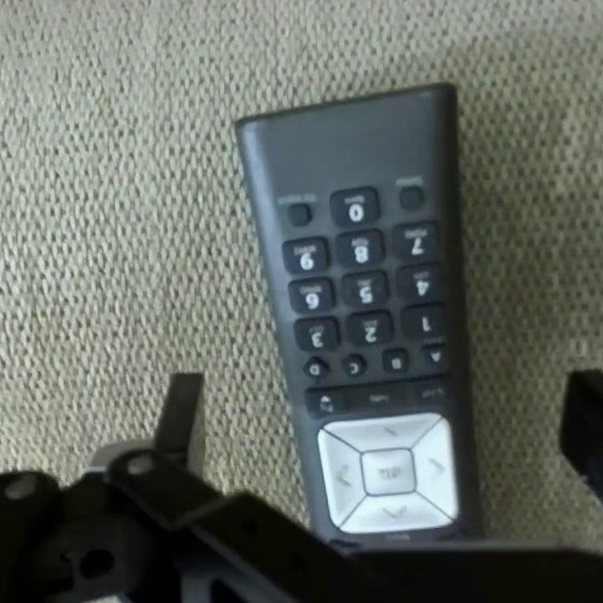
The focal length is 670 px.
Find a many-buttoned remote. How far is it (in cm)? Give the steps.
Position in the image: (352, 178)
Endpoints: (275, 326), (464, 310)
Apparent size = √((464 − 275)² + (326 − 310)²) = 190 px
True size ≈ 4.4 cm
Distance = focal length × true size ÷ apparent size = 670 × 4.4 ÷ 190 = 15.5 cm
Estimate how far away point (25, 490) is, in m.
0.105
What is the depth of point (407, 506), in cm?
17.0
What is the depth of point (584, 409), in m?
0.148
